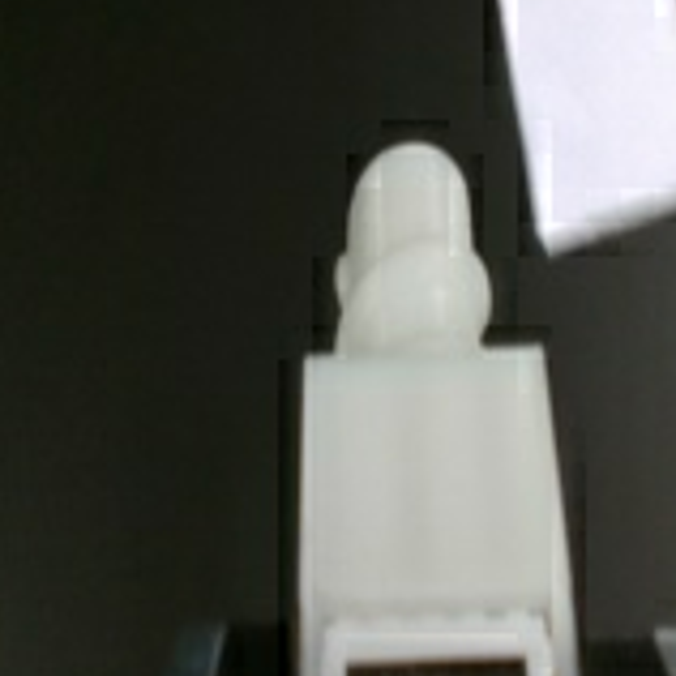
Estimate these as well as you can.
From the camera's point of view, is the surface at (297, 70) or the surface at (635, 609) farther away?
The surface at (297, 70), by depth.
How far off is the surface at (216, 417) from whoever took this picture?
Roughly 18.6 cm from the viewpoint.
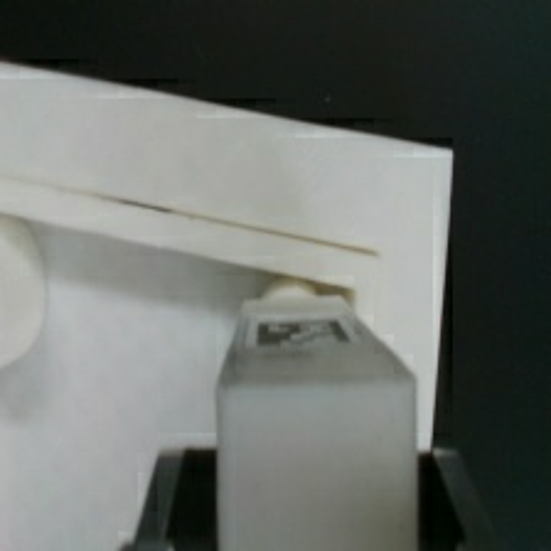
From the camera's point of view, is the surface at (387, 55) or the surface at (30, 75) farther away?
The surface at (387, 55), by depth.
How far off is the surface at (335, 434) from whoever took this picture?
Roughly 6.3 cm from the viewpoint.
